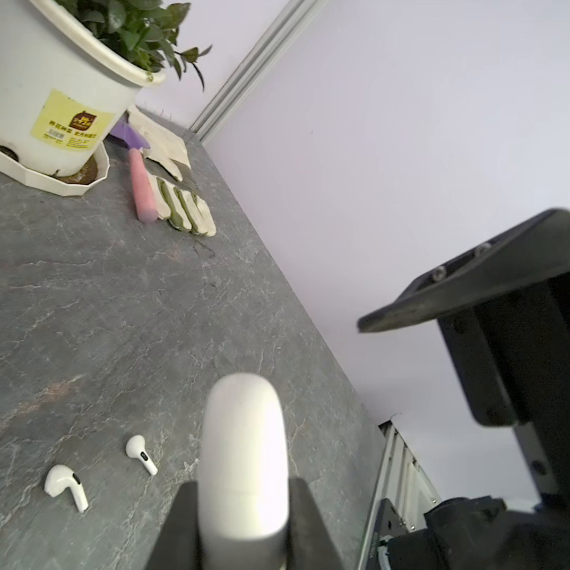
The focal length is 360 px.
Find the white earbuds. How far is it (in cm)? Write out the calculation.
Location: (65, 484)
Opposite edges: (46, 475), (86, 496)
Span in the image = √((86 − 46)² + (496 − 475)²) = 45 px
True span ≈ 2.7 cm
Distance from the camera = focal length × true span / span in the image = 360 × 2.7 / 45 = 21.6 cm
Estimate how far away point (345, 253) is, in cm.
73.0
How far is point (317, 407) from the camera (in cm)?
52.9
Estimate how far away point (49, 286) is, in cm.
30.1
